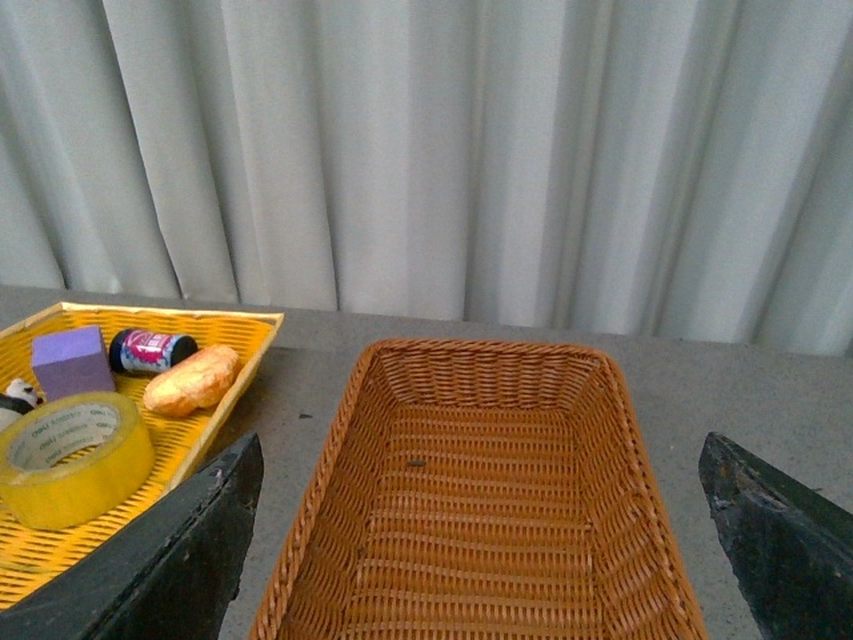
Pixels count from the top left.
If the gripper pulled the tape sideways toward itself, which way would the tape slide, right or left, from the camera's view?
right

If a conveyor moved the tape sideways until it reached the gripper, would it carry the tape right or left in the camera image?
right

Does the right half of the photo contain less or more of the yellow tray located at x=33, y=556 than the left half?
less

